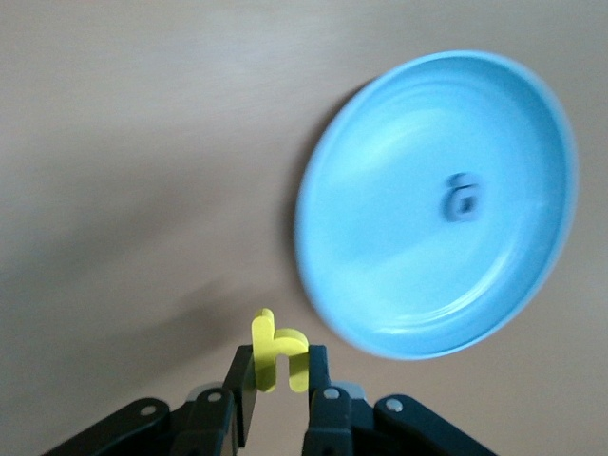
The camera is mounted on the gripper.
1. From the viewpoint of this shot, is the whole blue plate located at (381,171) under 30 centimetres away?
yes
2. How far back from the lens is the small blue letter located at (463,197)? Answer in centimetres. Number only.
24.8
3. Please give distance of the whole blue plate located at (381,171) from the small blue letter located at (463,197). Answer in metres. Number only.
0.063
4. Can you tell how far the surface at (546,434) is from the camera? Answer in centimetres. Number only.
35.3
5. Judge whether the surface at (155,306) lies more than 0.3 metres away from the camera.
no
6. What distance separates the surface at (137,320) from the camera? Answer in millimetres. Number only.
215
